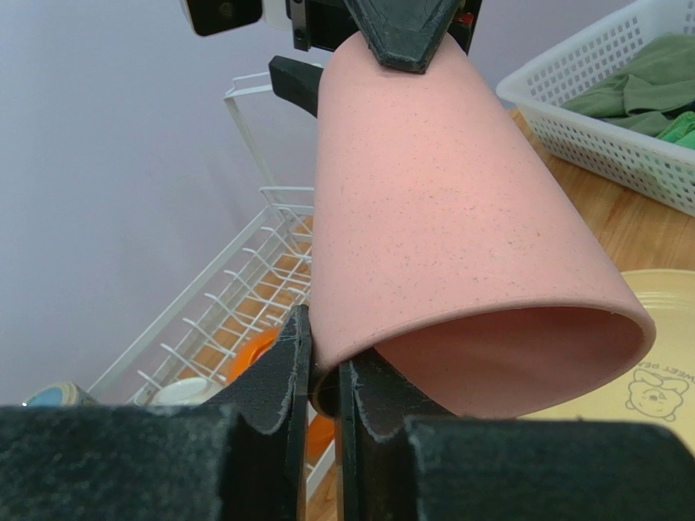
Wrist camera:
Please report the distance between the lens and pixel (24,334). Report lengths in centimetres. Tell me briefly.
I'd estimate 50.2 cm.
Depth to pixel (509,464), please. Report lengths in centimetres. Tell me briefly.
3.2 cm.
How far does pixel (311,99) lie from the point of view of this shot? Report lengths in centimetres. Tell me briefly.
Around 24.7 cm.
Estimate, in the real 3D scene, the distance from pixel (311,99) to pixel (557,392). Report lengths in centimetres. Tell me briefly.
About 18.1 cm, straight-line.
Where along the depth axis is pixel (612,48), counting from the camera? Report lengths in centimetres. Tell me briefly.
I'd estimate 61.7 cm.
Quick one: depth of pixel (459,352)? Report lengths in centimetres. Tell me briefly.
Close to 16.1 cm.
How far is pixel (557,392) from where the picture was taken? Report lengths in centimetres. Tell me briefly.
The depth is 14.4 cm.
